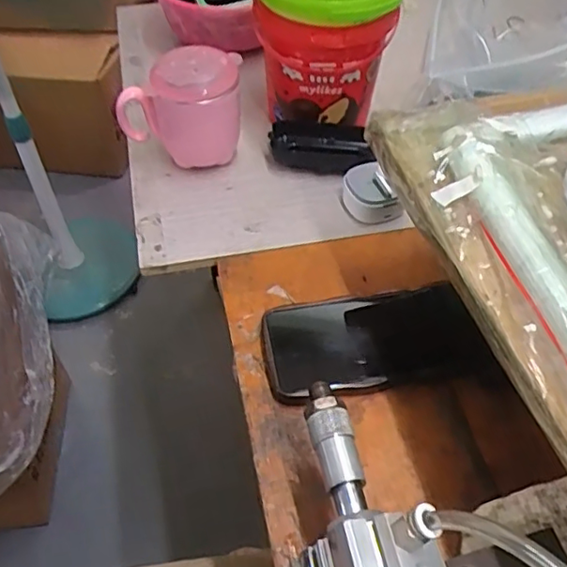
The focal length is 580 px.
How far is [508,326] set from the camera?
0.279 meters

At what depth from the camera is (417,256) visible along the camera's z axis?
488 millimetres

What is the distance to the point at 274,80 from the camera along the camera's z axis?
566 mm

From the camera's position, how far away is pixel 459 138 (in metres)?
0.347

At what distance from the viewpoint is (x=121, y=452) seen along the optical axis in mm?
1152

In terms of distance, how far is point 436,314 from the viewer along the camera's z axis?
437mm

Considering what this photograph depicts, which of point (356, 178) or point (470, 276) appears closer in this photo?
point (470, 276)

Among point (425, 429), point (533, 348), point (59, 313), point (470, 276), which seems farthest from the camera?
point (59, 313)

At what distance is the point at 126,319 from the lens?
1337mm

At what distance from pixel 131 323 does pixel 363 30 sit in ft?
3.219

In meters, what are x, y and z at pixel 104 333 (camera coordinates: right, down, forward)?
(-0.410, 0.115, 1.332)

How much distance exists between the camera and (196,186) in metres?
0.554

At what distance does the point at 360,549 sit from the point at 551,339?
0.417 ft

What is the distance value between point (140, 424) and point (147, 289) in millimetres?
314

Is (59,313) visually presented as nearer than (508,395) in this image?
No

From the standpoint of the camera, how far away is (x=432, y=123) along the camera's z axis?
0.377 m

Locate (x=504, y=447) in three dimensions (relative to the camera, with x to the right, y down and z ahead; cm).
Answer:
(14.5, 10.8, 38.2)

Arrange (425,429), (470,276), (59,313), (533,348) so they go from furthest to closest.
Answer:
(59,313) > (425,429) > (470,276) > (533,348)

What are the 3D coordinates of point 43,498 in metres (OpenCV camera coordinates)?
(-0.425, 0.382, 1.031)

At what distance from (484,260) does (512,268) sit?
15 mm

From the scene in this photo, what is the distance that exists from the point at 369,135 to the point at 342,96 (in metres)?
0.178

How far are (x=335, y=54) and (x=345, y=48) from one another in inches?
0.43
